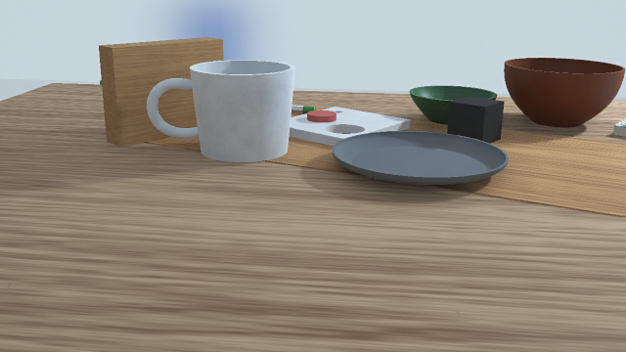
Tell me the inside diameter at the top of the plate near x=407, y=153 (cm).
15.2

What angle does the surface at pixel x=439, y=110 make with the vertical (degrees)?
38

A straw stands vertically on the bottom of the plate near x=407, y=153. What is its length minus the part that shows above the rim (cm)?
1.1

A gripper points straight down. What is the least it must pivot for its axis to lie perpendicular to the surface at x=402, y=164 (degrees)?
0

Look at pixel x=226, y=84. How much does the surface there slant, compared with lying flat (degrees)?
86

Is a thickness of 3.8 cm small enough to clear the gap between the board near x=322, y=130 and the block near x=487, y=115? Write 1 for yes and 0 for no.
1

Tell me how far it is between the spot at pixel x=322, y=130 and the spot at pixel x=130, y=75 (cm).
20.0

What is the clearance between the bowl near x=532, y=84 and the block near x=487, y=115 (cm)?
6.5

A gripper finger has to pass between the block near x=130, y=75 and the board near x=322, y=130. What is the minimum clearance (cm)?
5.3

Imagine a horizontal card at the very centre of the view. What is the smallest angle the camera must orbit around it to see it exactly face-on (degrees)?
73

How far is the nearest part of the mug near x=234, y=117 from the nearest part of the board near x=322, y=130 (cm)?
2.8

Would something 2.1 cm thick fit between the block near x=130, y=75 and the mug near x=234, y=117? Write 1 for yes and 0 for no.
1

